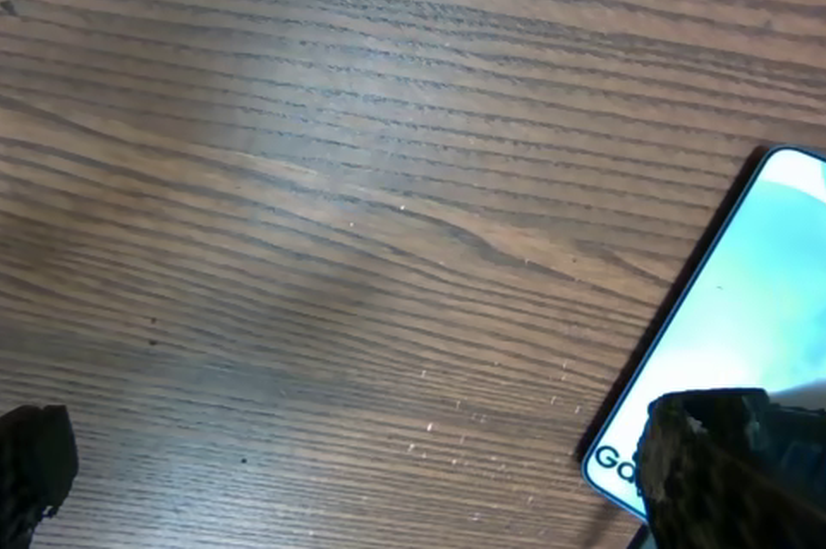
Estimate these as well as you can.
Distance from the claw tips to the phone @ (777, 326) is estimated at 234 mm.
